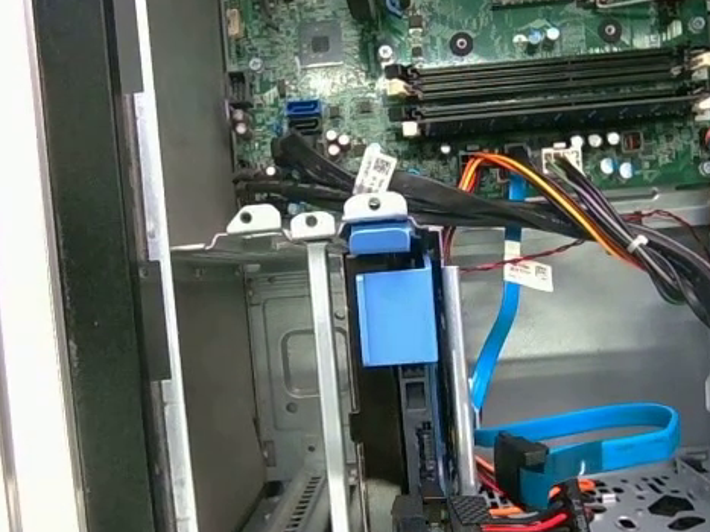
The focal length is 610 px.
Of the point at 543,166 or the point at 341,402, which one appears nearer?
the point at 341,402

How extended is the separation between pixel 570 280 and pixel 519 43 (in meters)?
0.13

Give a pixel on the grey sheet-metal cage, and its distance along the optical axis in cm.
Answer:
[272,377], 32.6 cm

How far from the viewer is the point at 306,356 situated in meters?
0.32

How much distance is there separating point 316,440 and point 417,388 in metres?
0.17

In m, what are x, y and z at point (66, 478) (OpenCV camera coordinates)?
(-0.163, 0.120, 0.346)

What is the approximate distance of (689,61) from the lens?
0.936ft

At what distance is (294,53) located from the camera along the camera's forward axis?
31.5 centimetres

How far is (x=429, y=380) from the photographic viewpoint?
173 millimetres

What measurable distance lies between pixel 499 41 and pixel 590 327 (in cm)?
15.7

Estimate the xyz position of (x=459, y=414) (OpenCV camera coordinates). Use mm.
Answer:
(31, 44, 177)

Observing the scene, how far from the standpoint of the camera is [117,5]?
0.542 feet

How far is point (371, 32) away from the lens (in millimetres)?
312

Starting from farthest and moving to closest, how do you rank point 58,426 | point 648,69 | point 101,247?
point 58,426 → point 648,69 → point 101,247

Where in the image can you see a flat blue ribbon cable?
(627, 452)

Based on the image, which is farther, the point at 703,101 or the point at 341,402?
the point at 703,101

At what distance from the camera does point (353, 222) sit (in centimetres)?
16.9

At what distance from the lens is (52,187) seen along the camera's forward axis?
161 millimetres

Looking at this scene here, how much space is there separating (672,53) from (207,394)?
271 mm

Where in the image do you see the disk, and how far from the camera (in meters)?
[394,307], 0.168 meters
